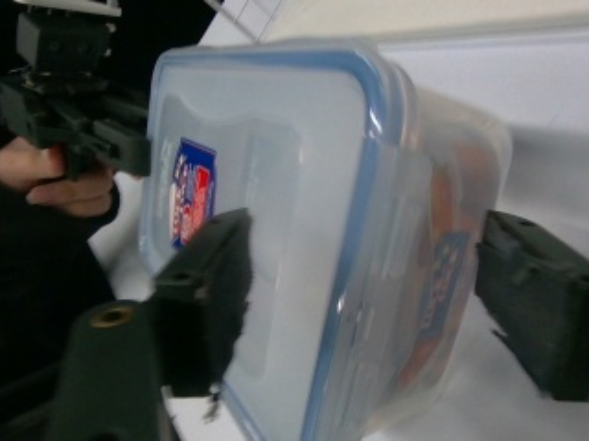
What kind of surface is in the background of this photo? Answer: It is a plain, whitish surface.
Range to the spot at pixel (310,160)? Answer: 11.8 cm
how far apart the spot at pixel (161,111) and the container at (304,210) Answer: 13.8 cm
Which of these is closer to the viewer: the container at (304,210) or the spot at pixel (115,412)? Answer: The spot at pixel (115,412)
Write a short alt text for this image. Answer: A lidded, see-through plastic box between the dark jaws of a gripper.
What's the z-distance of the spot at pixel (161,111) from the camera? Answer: 22.2 cm
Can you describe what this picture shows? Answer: Dark gripper jaws are on either side of a clear plastic box with a blue-edged lid and something orange inside, while a person's hand and another dark mechanical device are visible at the left.
